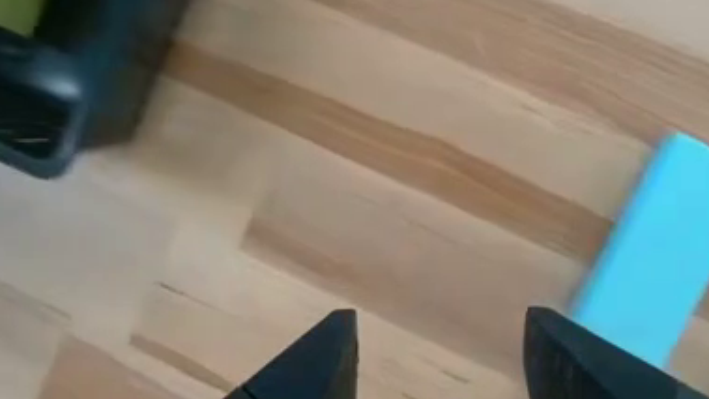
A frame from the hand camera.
### Can you tell how far the surface at [199, 169] is from the camera? (Unit: centimeters) Digits only.
21.7

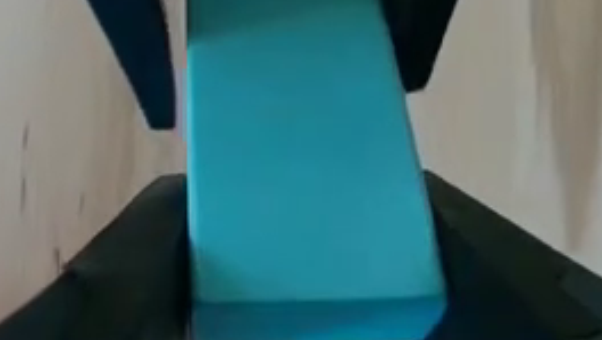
### Can you tell how far the surface at [226, 69] is from the camera? (Unit: centimeters) Digits only.
9.3

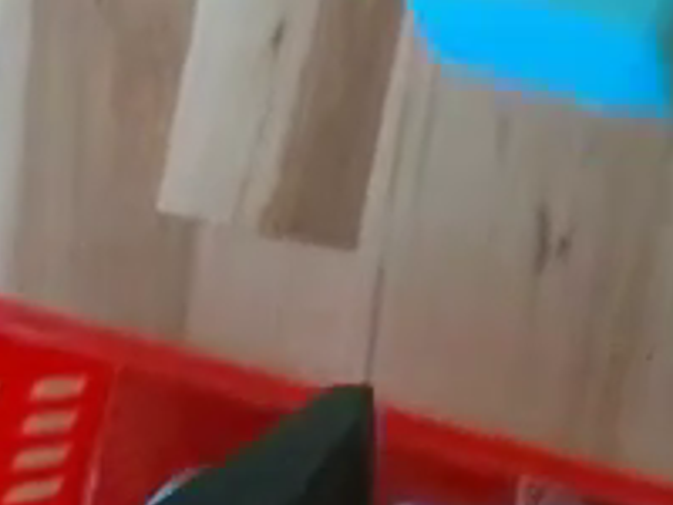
### Can you tell how far the surface at [479, 65] is from the camera? (Unit: centimeters) Digits only.
11.2

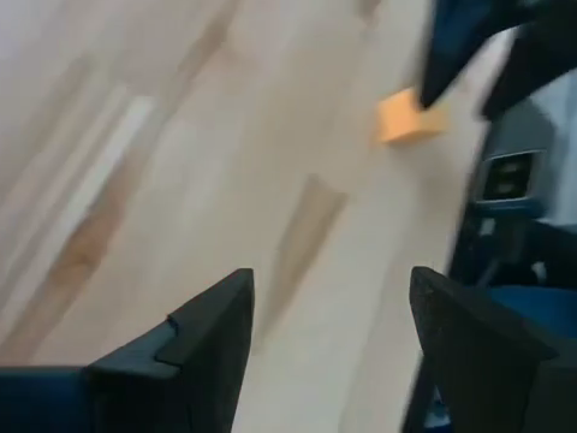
### Can you tell how far the surface at [350, 247] is from the camera? (Unit: centimeters) Digits only.
24.9

